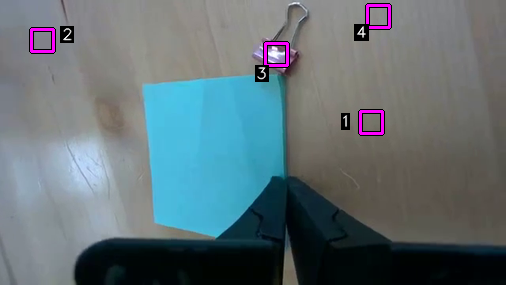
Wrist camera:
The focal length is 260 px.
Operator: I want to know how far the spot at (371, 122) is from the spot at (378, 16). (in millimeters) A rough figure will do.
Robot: 35
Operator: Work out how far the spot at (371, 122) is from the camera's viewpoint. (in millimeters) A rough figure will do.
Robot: 89
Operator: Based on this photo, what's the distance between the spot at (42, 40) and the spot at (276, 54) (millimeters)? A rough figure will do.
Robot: 172
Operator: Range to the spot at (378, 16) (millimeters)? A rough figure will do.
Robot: 84
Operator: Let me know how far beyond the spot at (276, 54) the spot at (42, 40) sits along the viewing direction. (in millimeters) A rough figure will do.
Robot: 73
